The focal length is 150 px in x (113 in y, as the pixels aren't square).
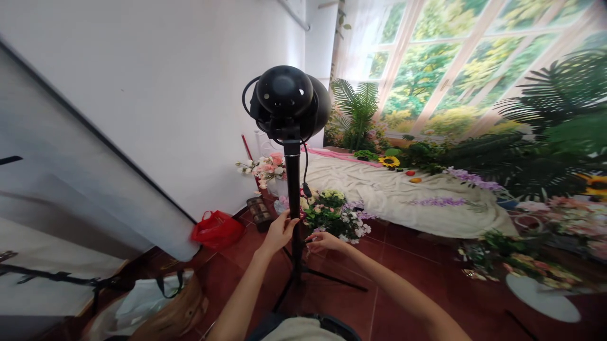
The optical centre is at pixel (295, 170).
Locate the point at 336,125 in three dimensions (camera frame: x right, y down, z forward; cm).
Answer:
(61.0, -89.4, 224.1)

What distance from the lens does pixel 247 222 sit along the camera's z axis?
1.55 meters

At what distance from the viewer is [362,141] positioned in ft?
7.79

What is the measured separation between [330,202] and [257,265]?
1.03 metres

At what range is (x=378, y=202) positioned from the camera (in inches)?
53.55

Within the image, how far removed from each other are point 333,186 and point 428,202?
0.73 meters

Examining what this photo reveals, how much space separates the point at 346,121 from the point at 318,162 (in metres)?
0.81

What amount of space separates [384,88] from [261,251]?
236.6cm

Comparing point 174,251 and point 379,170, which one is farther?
point 379,170

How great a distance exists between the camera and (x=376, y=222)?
156.0cm

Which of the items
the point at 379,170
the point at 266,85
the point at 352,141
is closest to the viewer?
the point at 266,85

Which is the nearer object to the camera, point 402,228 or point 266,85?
point 266,85

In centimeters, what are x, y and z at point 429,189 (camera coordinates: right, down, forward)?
(136.0, 23.8, 152.2)

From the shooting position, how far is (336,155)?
2109 millimetres

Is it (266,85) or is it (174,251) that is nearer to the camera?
(266,85)

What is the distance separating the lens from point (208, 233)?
1.22m

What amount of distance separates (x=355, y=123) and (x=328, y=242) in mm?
2054

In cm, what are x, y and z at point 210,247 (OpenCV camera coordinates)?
(-71.0, 83.9, 125.7)

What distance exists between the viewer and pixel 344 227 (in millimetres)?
1180

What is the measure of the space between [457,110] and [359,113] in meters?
0.96

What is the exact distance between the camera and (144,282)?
2.860 ft

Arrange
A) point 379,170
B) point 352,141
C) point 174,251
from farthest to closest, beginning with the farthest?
point 352,141, point 379,170, point 174,251

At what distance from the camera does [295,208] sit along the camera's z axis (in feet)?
1.16
